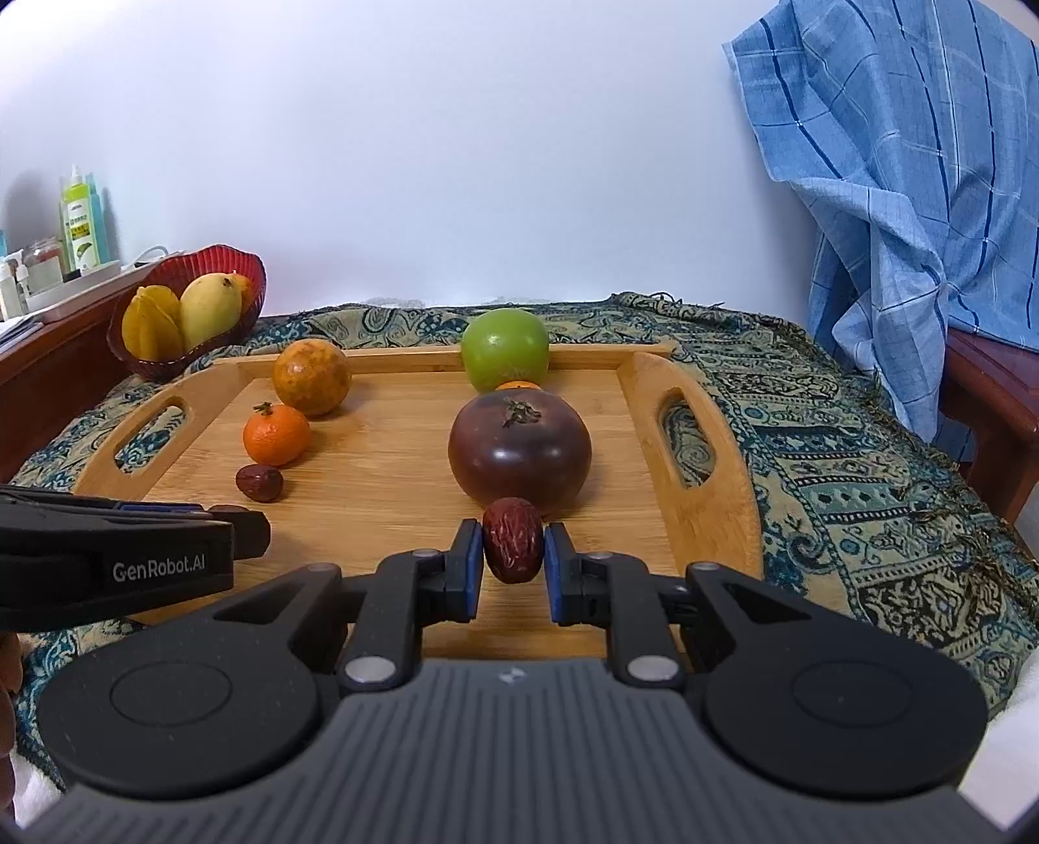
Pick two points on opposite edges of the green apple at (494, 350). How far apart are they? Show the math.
True size ≈ 5.6 cm
Edge pixels: (460, 354), (548, 344)
Size in the image = √((548 - 460)² + (354 - 344)²) = 89 px
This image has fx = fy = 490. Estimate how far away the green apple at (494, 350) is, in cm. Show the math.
Distance from the camera = focal length · true size / size in the image = 490 · 5.6 / 89 = 30.8 cm
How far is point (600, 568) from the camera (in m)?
0.098
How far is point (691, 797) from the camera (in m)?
0.034
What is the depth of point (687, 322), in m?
0.510
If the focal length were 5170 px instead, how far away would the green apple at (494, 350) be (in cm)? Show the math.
Distance from the camera = focal length · true size / size in the image = 5170 · 5.6 / 89 = 325.3 cm
